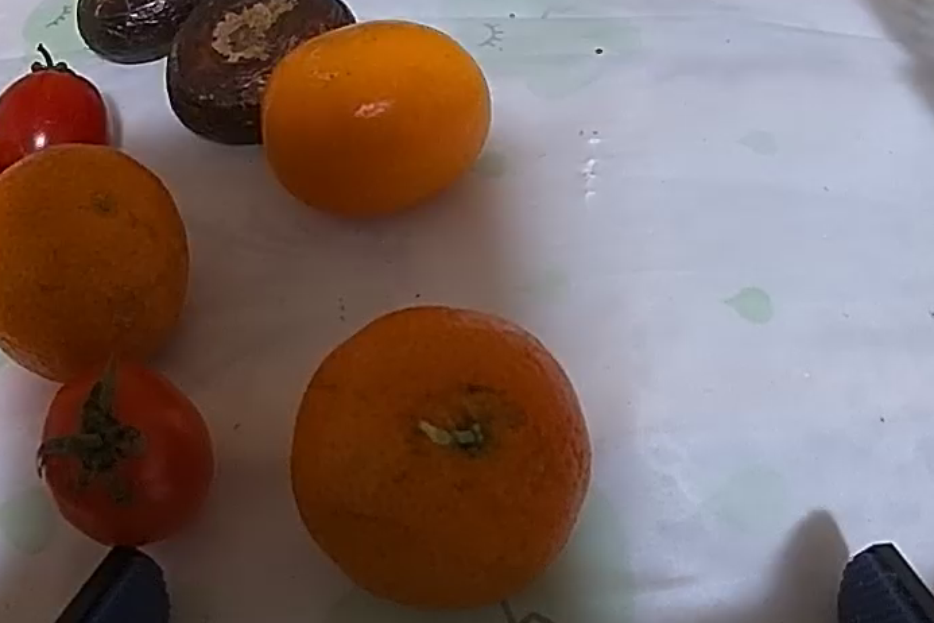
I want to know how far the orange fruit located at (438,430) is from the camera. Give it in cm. 9.1
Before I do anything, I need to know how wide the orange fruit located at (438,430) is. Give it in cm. 3.7
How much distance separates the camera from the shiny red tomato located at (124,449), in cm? 10.1
